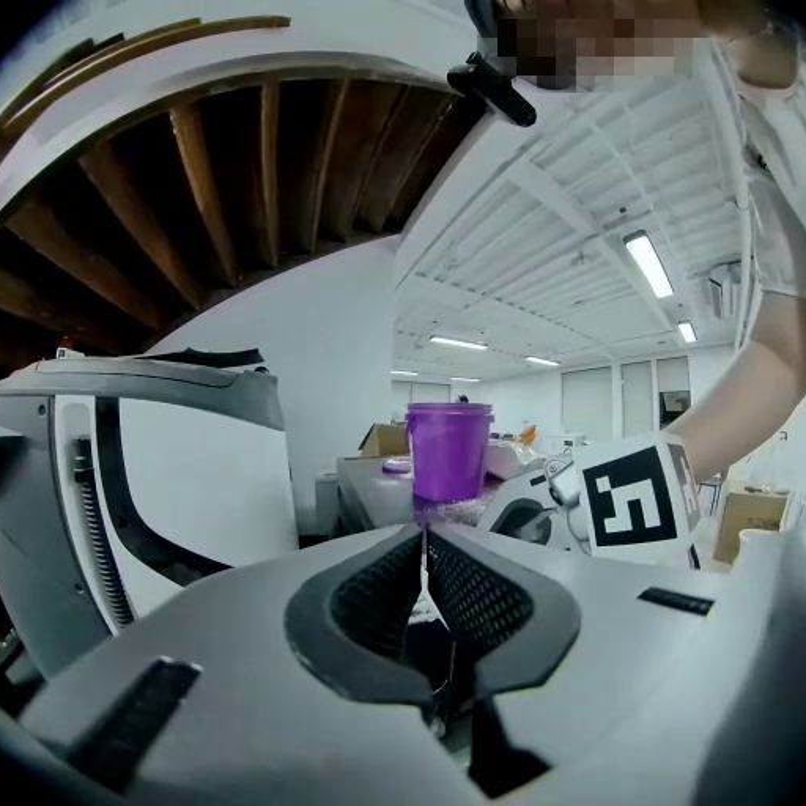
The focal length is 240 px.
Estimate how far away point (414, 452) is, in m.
0.41
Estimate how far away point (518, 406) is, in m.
5.94
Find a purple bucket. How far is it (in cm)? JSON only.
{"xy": [449, 451], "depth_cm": 37.0}
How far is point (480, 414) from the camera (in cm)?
37.7
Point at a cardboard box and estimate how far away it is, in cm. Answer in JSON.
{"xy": [384, 438], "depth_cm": 125.6}
